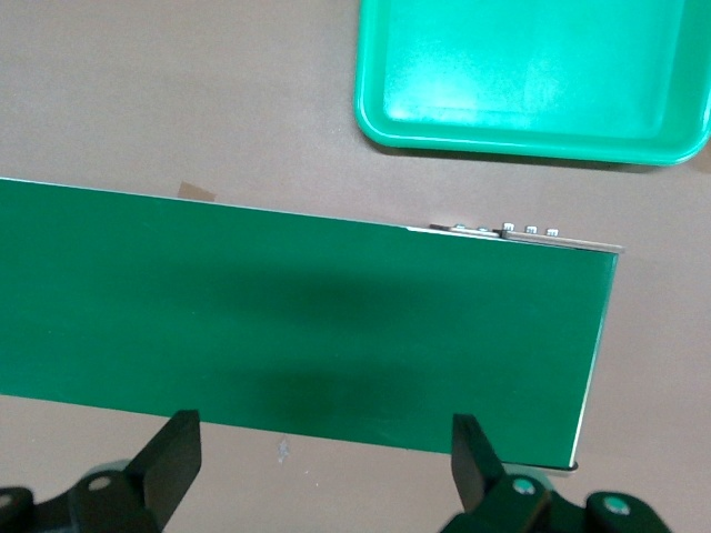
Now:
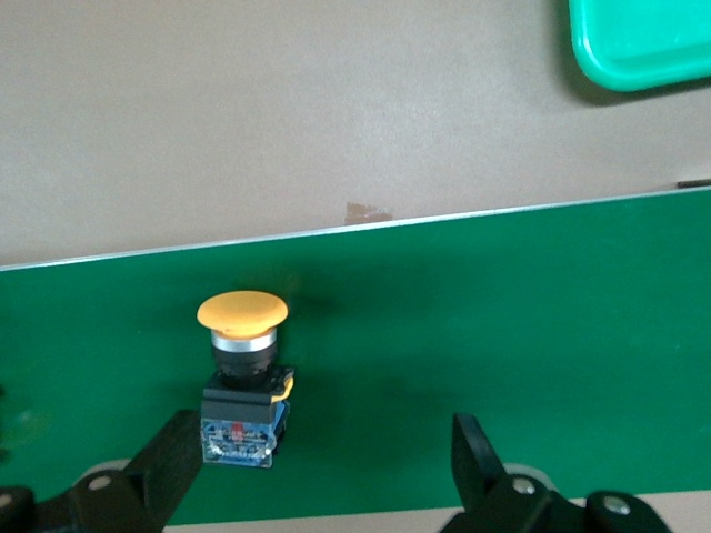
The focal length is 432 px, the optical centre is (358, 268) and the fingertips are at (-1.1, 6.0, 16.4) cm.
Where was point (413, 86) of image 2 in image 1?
[247, 104]
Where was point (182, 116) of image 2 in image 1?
[66, 81]
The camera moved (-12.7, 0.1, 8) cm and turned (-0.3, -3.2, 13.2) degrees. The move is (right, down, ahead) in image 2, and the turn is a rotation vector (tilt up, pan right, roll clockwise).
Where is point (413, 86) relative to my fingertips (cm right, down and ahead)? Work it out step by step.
Same point in image 1: (247, 104)
Lens distortion: small
With the camera's turn undone = (247, 104) rotated by (0.3, 3.2, -13.2) degrees = (238, 130)
Disparity in x = 238 − 413 = -175 px
Pixels from centre = 238 − 358 = -120 px
Depth = (focal length × move right − pixels from centre × move ahead) ÷ disparity = (432 × (-12.7) − (-120) × 8) ÷ (-175) = (-5486.4 − (-960)) ÷ (-175) = -4526.4 ÷ (-175) = 25.9 cm
Right of the camera = (x − centre x) × depth ÷ focal length = (413 − 358) × 25.9 ÷ 432 = 3.3 cm
Down from the camera = (y − centre y) × depth ÷ focal length = (86 − 268) × 25.9 ÷ 432 = -10.9 cm
From the fingertips = (right, down, depth) − fingertips = (3.3, -10.9, 25.9) − (-1.1, 6.0, 16.4) = (4.4, -16.9, 9.5) cm
Between the fingers? no
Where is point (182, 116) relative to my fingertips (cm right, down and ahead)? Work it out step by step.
Same point in image 1: (66, 81)
Lens distortion: small
With the camera's turn undone = (66, 81) rotated by (0.3, 3.2, -13.2) degrees = (66, 152)
Disparity in x = 66 − 182 = -116 px
Pixels from centre = 66 − 358 = -292 px
Depth = (focal length × move right − pixels from centre × move ahead) ÷ disparity = (432 × (-12.7) − (-292) × 8) ÷ (-116) = (-5486.4 − (-2336)) ÷ (-116) = -3150.4 ÷ (-116) = 27.2 cm
Right of the camera ≈ -11.2 cm
Down from the camera ≈ -9.7 cm
From the fingertips = (right, down, depth) − fingertips = (-11.2, -9.7, 27.2) − (-1.1, 6.0, 16.4) = (-10.1, -15.7, 10.8) cm
Between the fingers? no
